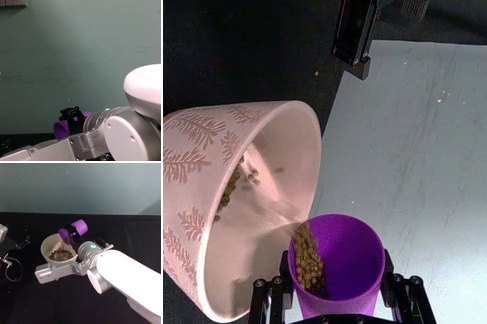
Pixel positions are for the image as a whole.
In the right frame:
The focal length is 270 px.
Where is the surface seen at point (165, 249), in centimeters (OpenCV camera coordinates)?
(-7.3, 4.0, 11.9)

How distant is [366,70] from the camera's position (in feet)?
0.64

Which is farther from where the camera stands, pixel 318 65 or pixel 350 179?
pixel 350 179

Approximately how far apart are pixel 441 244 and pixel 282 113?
2.086ft

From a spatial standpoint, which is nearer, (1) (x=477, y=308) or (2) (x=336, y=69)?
(2) (x=336, y=69)

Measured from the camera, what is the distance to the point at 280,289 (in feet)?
0.43

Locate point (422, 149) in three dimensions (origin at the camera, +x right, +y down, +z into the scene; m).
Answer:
(0.256, -0.035, 0.707)

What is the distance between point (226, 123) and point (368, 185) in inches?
24.66

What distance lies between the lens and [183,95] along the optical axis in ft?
0.56

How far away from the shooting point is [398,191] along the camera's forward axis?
704mm

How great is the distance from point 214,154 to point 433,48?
0.78 metres

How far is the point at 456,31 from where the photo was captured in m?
0.64

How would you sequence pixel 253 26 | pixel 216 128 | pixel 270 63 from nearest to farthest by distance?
pixel 216 128
pixel 253 26
pixel 270 63

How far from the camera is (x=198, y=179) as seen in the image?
110mm

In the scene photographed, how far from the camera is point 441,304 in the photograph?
64.2cm

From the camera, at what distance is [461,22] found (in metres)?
0.64

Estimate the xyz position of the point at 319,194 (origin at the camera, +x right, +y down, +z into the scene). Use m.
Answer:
(-0.017, 0.091, 0.754)

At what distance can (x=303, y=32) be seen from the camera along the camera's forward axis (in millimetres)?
299

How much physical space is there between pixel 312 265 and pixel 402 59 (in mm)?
727

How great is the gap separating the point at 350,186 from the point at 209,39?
597 millimetres

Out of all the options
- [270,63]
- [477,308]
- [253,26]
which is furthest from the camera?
[477,308]

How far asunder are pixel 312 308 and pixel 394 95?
694mm

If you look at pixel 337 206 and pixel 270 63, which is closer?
pixel 270 63
